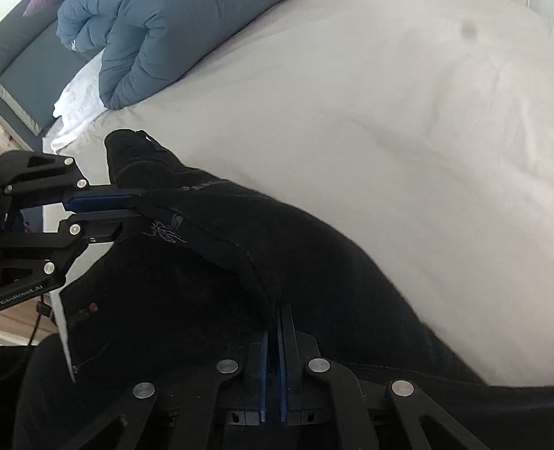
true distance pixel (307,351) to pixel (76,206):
6 in.
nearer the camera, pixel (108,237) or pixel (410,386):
Pixel (410,386).
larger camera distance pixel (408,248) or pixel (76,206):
Pixel (408,248).
